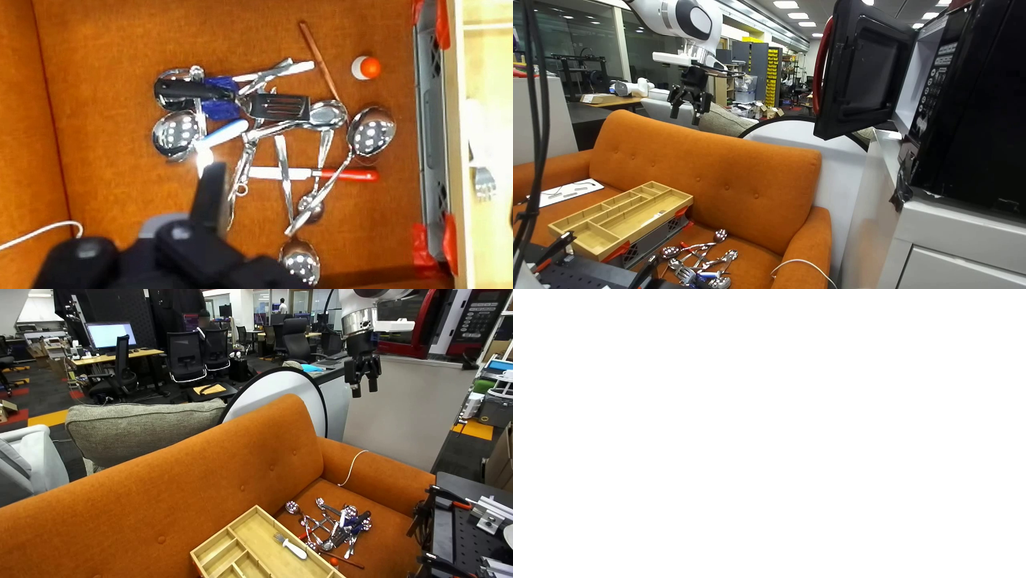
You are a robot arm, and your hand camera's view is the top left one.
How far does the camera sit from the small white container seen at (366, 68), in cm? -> 72.2 cm
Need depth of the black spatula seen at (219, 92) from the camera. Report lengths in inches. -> 29.2 in
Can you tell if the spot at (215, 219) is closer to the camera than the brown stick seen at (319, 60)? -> yes
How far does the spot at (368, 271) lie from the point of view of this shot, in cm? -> 82.4 cm
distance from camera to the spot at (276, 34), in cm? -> 75.9 cm
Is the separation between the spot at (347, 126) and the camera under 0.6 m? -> no
